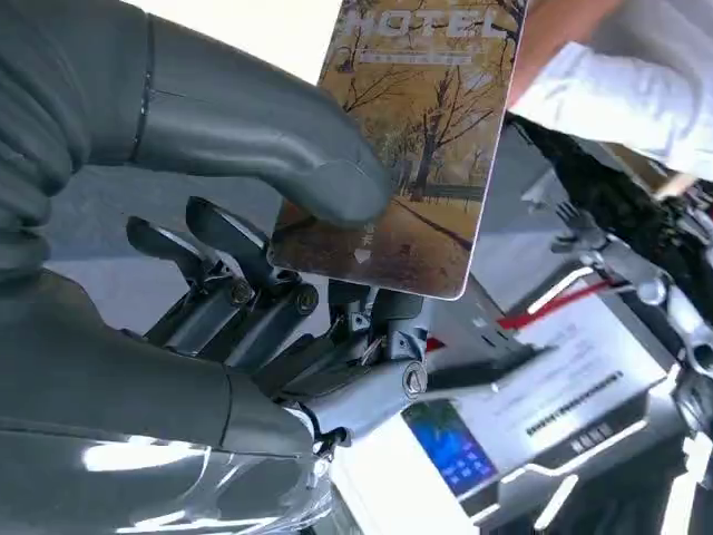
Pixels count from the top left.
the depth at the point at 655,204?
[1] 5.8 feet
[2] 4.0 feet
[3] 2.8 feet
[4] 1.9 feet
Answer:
1
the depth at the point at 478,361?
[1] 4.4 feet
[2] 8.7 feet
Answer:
1
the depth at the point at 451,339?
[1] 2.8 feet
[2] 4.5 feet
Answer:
2
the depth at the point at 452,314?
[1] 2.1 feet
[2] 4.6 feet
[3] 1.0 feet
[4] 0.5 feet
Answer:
2
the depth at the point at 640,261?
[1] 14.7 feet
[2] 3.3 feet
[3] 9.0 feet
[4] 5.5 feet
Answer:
4
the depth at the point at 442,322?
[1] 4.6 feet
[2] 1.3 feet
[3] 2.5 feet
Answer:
1
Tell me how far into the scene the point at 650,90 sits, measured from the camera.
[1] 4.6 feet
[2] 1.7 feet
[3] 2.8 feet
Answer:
2
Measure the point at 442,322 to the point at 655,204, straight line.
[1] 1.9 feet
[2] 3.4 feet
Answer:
2
